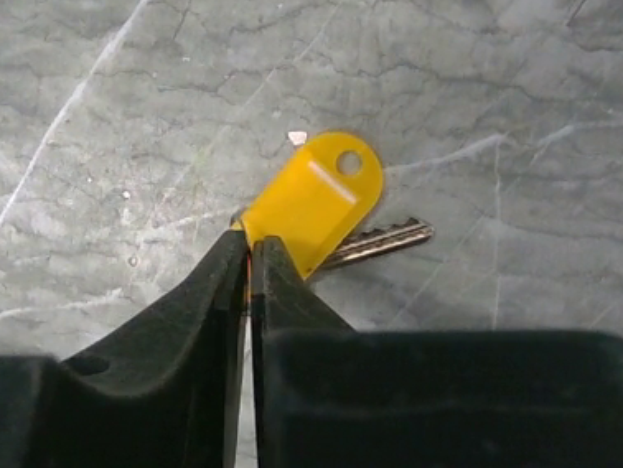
**Quick check: how far is the surface at (70, 248) from the yellow key near (313, 198)? Answer in a sentence.**
The segment joining the surface at (70, 248) and the yellow key near (313, 198) has a length of 7.1 cm.

**Quick check: how far is the surface at (205, 154) from the surface at (427, 2)? Answer in a sentence.**
The segment joining the surface at (205, 154) and the surface at (427, 2) has a length of 6.3 cm.

**Quick check: how far is the surface at (25, 139) from the surface at (396, 191)? Answer in a sentence.**
The segment joining the surface at (25, 139) and the surface at (396, 191) has a length of 9.6 cm.

**Quick check: how far is the surface at (175, 40) from the surface at (452, 38)? Answer in a sentence.**
The segment joining the surface at (175, 40) and the surface at (452, 38) has a length of 6.4 cm.

**What's the range from the camera to the yellow key near (313, 198)? Tell me briefly.**
The yellow key near (313, 198) sits 15.0 cm from the camera.

**If I'm looking through this camera, how far away is the surface at (205, 154)? Answer in a sentence.**
The camera is separated from the surface at (205, 154) by 15.8 cm.

**Estimate the camera's range to the surface at (396, 191). Answer in a sentence.**
Along the camera's viewing axis, the surface at (396, 191) is 15.4 cm out.

**The surface at (70, 248) vs the surface at (427, 2): how much deeper into the scene is the first? Answer in a sentence.**
In this image, the surface at (70, 248) is behind the surface at (427, 2) by roughly 3.6 cm.

